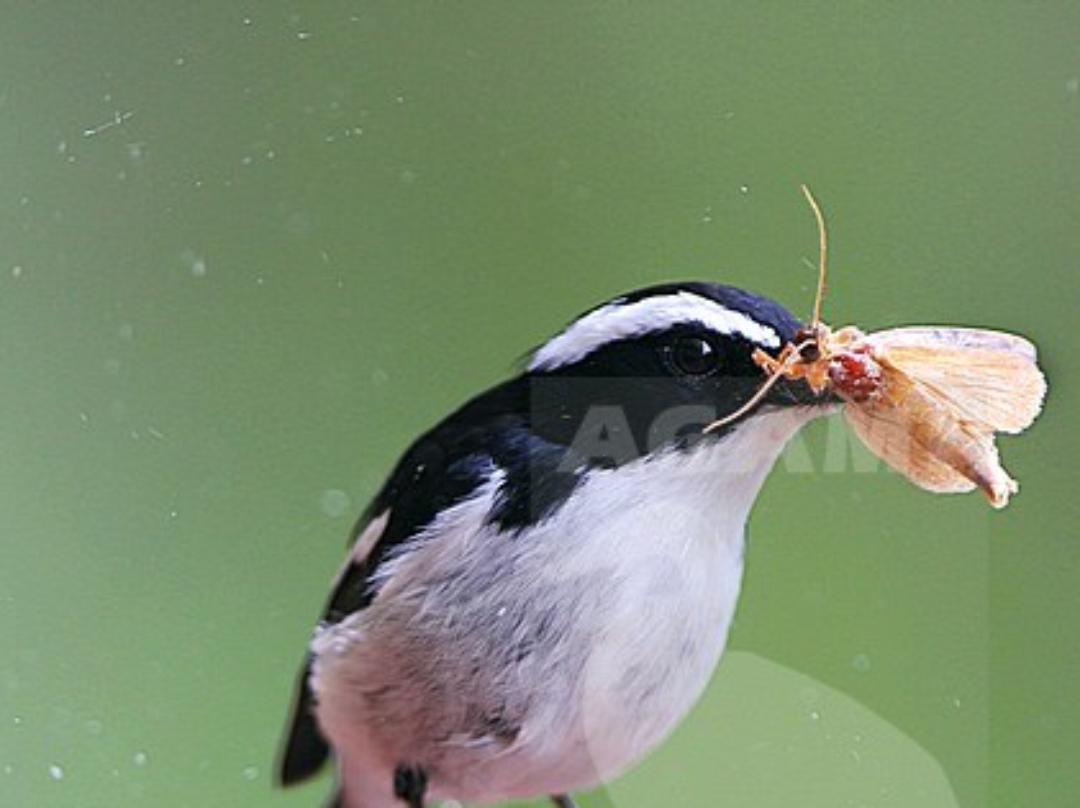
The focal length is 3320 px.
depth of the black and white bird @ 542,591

16.5 inches

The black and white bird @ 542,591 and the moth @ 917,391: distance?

2.2 inches

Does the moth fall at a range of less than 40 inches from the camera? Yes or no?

Yes

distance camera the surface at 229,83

16.7 inches

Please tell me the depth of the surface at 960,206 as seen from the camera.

15.9 inches

